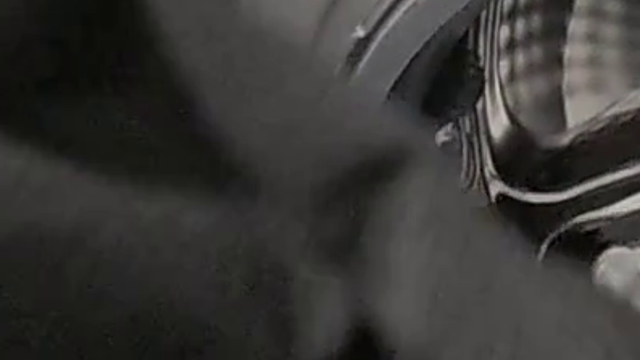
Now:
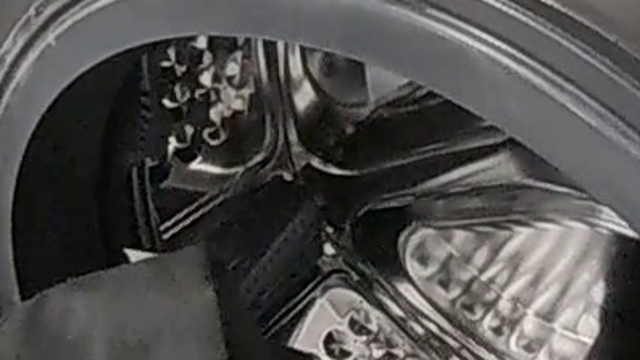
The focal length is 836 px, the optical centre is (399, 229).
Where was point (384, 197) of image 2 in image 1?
[579, 220]
